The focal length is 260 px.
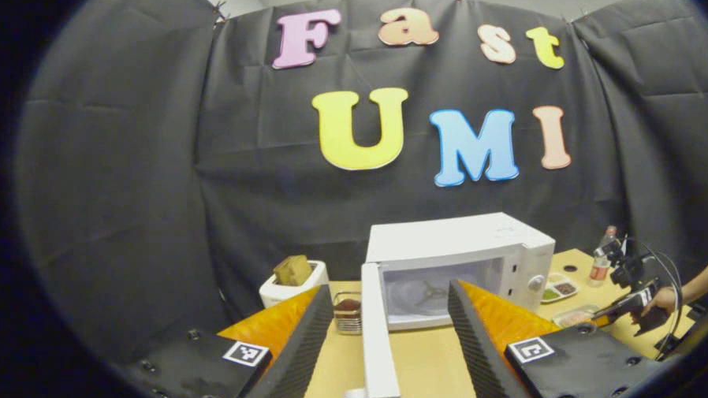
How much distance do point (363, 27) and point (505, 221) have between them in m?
0.966

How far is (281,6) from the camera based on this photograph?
2.634ft

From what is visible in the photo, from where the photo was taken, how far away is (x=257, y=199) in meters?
0.872

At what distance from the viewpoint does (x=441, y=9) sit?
2.417 ft

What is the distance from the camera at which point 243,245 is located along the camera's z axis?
2.946ft

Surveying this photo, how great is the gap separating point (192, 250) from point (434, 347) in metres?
0.846

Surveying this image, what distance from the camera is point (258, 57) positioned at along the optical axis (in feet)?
2.714

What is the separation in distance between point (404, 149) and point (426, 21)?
0.646m

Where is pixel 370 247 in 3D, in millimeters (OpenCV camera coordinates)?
(36, 129, 584)

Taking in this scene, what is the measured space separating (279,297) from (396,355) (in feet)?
1.038

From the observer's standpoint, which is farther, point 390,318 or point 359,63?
point 359,63

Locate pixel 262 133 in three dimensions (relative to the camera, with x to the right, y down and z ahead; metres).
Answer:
(-0.339, -0.261, 0.850)

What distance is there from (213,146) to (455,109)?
93.1cm

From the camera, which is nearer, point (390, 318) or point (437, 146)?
point (390, 318)

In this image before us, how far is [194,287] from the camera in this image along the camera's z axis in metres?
0.741

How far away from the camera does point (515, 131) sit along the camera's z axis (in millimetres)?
801

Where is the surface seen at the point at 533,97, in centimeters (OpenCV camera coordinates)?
(73.7, -47.5, 77.1)

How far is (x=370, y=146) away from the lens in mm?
855

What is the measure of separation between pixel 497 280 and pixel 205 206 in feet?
3.302

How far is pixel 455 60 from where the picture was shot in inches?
30.49
